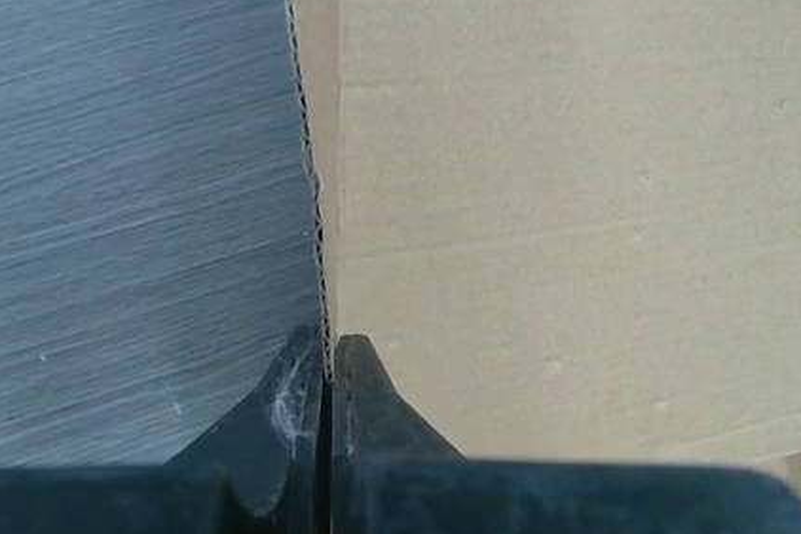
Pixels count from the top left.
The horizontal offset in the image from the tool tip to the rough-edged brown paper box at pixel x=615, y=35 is 0.08 metres to the right.
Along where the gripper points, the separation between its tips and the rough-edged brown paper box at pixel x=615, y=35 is 0.10 metres.
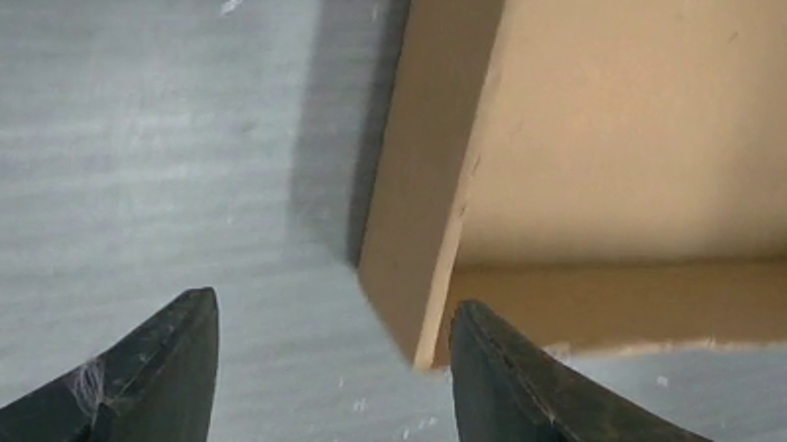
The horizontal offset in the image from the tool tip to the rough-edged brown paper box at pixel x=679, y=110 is 0.14 metres to the right.
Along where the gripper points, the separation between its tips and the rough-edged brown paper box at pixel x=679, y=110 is 0.15 metres.
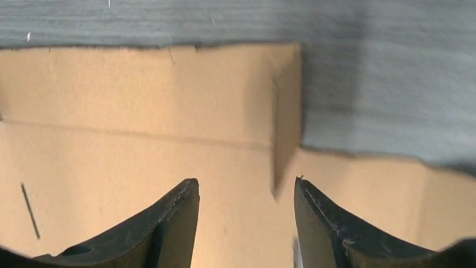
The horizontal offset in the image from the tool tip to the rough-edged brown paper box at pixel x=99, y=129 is 0.11 metres to the left.
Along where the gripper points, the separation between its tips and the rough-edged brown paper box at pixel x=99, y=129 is 0.08 metres.
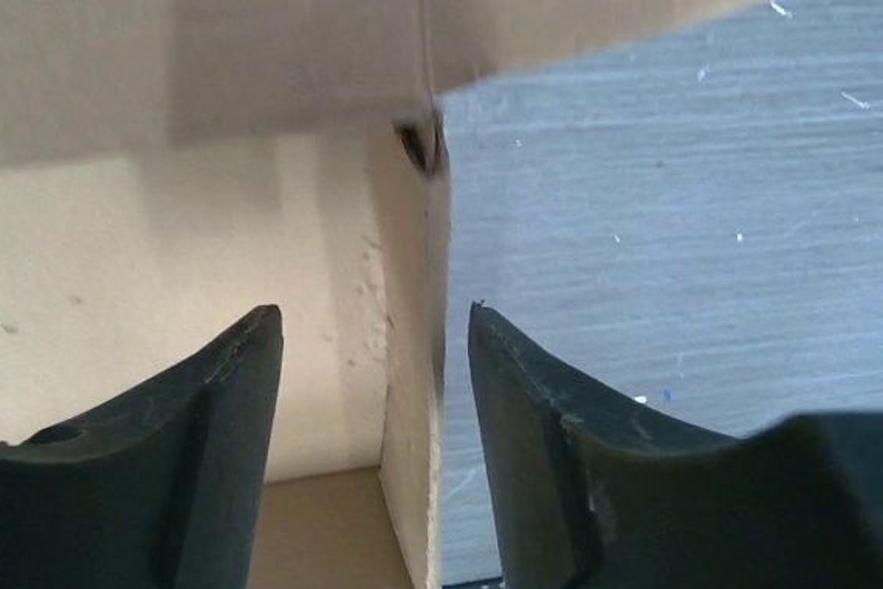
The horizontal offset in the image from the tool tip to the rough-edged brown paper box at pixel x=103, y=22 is 0.06 metres to the left.
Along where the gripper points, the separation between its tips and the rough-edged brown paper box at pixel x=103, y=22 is 0.04 metres.
